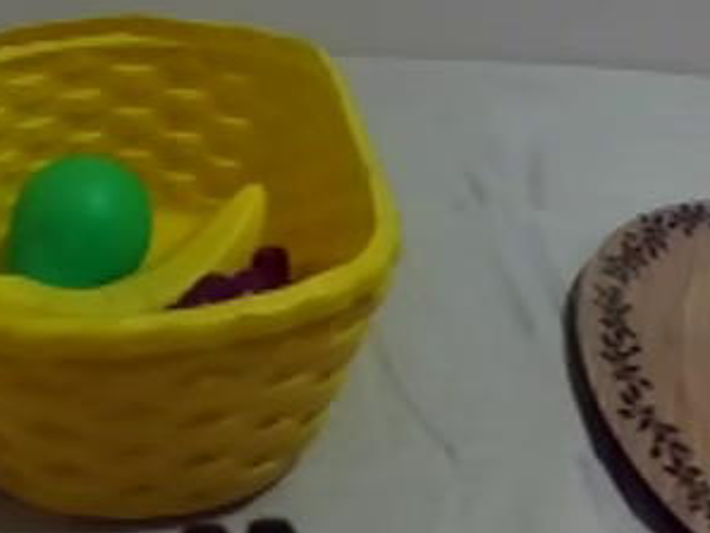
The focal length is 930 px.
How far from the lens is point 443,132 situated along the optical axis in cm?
59.5

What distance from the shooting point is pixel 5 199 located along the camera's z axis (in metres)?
0.427

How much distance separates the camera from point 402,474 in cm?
36.1

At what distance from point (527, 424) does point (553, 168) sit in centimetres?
22.5

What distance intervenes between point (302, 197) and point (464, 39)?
1.066 ft

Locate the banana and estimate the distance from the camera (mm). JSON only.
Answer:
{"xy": [139, 278], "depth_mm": 392}

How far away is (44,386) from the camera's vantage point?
10.32 inches

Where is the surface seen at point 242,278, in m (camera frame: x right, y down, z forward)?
(-0.048, 0.005, 0.397)

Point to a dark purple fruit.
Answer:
[237, 283]

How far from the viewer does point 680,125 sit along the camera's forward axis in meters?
0.641

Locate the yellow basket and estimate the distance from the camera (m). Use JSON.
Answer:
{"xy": [130, 402], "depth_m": 0.274}

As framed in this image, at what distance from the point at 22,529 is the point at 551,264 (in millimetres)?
298

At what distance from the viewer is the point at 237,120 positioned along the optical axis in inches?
17.65

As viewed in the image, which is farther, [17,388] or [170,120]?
[170,120]

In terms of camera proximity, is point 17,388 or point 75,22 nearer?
point 17,388

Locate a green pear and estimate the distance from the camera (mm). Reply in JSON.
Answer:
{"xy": [77, 221], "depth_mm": 385}

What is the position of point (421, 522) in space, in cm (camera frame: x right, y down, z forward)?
(2.7, 9.7, 34.3)

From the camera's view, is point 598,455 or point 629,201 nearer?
point 598,455

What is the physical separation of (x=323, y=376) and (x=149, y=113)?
20.3 cm

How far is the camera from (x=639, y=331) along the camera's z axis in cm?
43.5

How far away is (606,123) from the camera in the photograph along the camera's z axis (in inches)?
24.76
